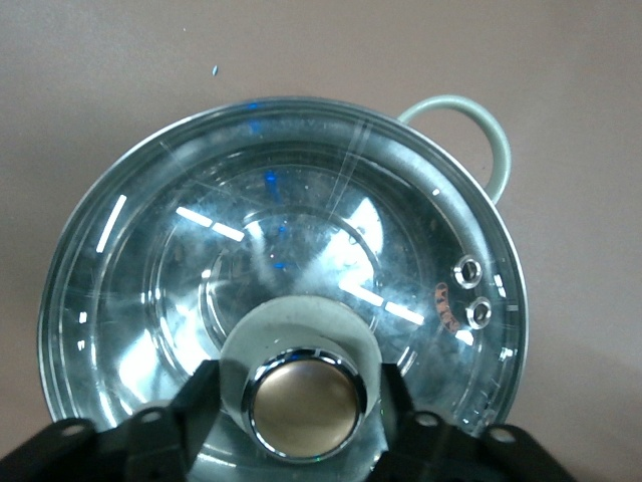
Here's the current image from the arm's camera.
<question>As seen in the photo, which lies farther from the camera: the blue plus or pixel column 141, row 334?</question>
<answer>not in this picture</answer>
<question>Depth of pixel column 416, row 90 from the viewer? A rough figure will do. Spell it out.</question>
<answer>thirty-two centimetres</answer>
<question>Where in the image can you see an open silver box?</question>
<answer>can't see any open silver box</answer>
